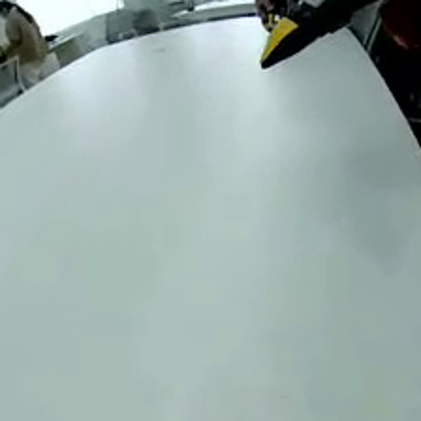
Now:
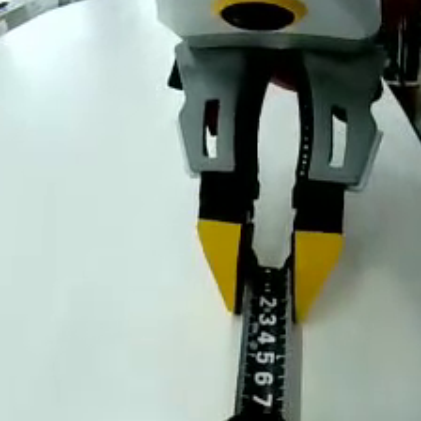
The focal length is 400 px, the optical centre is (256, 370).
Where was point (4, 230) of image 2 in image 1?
[72, 265]
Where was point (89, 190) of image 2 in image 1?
[150, 234]
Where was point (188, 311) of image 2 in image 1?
[237, 348]
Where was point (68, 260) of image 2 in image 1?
[133, 298]
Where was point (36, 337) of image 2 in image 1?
[105, 364]
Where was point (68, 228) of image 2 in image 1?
[132, 268]
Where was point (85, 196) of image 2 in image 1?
[146, 239]
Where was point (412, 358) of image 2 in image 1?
out of view
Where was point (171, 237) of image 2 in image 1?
[224, 282]
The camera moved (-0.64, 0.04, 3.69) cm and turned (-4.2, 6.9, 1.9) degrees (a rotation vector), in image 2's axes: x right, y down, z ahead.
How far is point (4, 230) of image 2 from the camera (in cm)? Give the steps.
In image 1: (72, 265)
Lens distortion: too large to triangulate
Depth ≈ 24.8 cm
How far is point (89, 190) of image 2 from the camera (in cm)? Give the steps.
In image 1: (150, 234)
Lens distortion: too large to triangulate
Depth ≈ 26.0 cm
